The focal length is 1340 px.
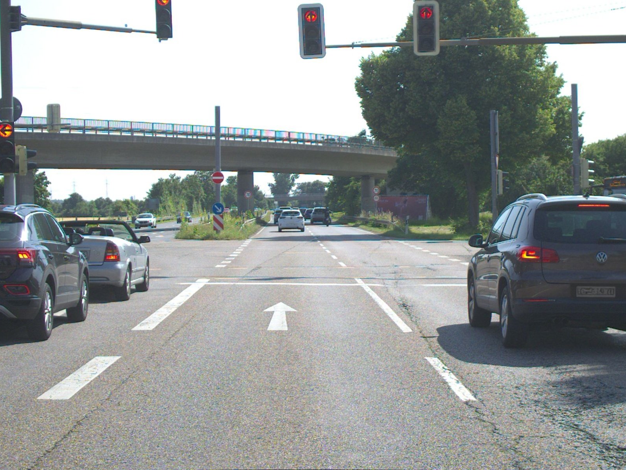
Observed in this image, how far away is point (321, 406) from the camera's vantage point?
1030 cm

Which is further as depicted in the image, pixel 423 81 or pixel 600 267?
pixel 423 81

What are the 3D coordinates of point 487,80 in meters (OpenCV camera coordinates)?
(9.63, -8.48, 73.93)

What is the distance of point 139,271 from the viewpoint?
22202 millimetres

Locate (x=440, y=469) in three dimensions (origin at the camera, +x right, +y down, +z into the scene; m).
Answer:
(0.76, 1.38, 7.97)

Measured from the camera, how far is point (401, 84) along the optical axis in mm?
74734

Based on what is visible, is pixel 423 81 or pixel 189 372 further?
pixel 423 81

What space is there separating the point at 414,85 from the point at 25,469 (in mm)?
71474

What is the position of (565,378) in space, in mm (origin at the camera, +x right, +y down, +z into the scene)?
(2281, 1287, 12103)

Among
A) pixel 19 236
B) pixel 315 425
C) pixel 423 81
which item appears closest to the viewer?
pixel 315 425

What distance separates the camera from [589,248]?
539 inches

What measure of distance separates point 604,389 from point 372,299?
11.0 meters

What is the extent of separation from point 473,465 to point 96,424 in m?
2.87

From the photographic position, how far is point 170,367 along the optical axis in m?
12.7

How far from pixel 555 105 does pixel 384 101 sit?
9471mm

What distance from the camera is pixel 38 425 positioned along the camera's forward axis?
30.8 ft

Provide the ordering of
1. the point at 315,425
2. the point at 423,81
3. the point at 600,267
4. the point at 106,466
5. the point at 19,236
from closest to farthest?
the point at 106,466 → the point at 315,425 → the point at 600,267 → the point at 19,236 → the point at 423,81

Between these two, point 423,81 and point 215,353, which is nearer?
point 215,353

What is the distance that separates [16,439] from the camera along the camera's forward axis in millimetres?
8785

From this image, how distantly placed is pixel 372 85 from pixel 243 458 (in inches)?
2703

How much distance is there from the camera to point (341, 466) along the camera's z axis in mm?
7904

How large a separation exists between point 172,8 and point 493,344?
1915 centimetres

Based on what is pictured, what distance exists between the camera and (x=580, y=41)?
33633 millimetres
